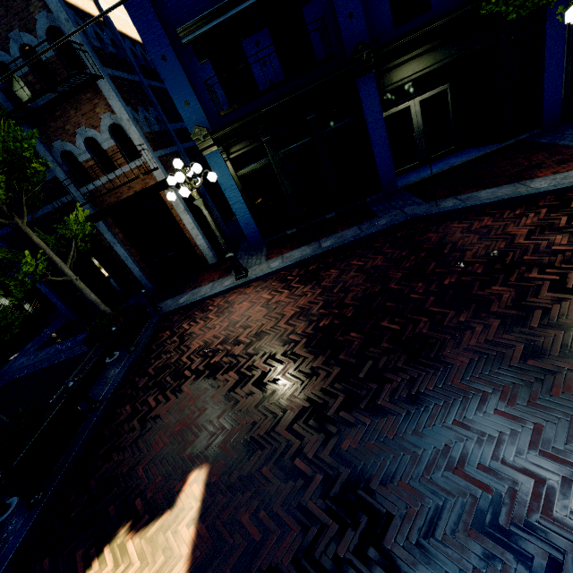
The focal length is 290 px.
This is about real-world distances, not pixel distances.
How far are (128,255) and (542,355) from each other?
481 inches

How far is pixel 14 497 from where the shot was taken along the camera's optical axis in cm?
508

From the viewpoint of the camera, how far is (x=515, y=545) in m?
2.45

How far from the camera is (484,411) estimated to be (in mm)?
3371

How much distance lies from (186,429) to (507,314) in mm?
5507

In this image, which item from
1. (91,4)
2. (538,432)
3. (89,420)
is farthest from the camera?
(91,4)

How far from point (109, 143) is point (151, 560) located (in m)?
10.6

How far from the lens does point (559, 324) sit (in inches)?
152

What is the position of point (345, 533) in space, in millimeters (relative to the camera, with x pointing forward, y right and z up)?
(2975, 609, -2561)

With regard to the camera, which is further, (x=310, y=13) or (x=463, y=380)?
(x=310, y=13)

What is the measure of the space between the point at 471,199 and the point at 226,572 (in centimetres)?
857

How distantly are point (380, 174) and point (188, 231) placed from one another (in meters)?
7.15

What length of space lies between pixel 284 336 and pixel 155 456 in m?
3.05

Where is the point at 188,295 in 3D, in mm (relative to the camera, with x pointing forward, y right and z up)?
(9539, -3264, -313)

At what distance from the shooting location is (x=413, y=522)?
2830 mm

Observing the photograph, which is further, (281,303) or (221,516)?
(281,303)

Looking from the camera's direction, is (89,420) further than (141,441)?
Yes

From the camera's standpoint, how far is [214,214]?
13398mm

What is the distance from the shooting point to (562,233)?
521cm

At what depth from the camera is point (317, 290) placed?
6930mm

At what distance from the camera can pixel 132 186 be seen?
9969 millimetres

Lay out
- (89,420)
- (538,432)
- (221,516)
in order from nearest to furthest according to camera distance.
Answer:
(538,432), (221,516), (89,420)

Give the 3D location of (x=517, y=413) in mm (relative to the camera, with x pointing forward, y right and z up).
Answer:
(3223, 2603, -1425)
